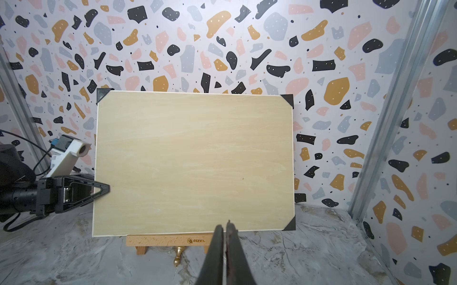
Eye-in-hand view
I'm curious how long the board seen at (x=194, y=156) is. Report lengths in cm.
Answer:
Roughly 43.1 cm.
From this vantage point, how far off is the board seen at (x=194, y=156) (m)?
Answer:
Maybe 0.347 m.
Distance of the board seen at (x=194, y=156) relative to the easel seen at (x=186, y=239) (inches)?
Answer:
My estimate is 6.4 in.
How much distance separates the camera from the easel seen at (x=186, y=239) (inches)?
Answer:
It's 13.2 in away.
